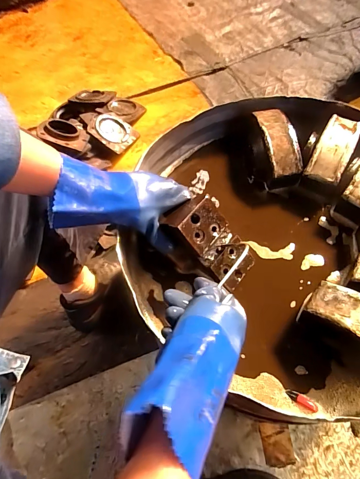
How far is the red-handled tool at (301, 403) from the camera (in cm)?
41.8
